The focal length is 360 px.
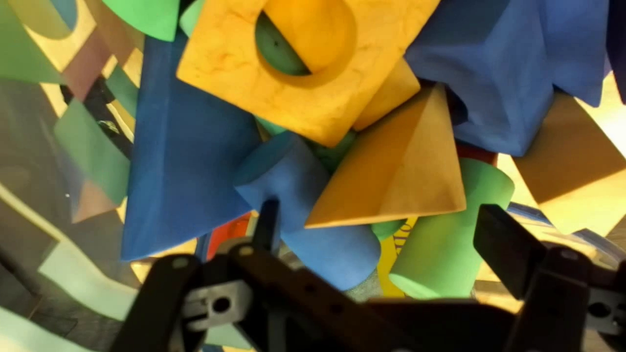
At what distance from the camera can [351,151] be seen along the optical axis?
17.4 cm

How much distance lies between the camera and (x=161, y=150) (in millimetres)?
156

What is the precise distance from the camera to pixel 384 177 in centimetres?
14.1

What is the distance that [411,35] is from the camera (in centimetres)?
14.3

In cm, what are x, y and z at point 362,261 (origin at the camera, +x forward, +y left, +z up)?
(17.3, -2.4, -4.1)

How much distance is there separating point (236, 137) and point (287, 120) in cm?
3.4

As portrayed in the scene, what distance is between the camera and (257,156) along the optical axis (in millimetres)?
171

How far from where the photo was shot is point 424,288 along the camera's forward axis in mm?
169

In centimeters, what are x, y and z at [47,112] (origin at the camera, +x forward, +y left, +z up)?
(13.0, 9.6, 2.3)

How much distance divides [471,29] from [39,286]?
18.1 centimetres

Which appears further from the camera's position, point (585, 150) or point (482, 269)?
point (482, 269)

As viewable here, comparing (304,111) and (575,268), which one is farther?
(304,111)

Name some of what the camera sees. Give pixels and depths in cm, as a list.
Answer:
- orange wedge [391,176]: 13.8 cm
- blue cylinder [337,249]: 16.7 cm
- green cylinder [445,244]: 17.4 cm
- blue wedge [186,146]: 16.0 cm

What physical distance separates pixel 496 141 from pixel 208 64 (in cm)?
13.8

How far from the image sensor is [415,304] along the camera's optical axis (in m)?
0.093

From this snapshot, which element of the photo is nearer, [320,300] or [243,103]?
[320,300]

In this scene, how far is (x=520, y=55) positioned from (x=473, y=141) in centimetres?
5.1

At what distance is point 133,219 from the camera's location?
15.8cm
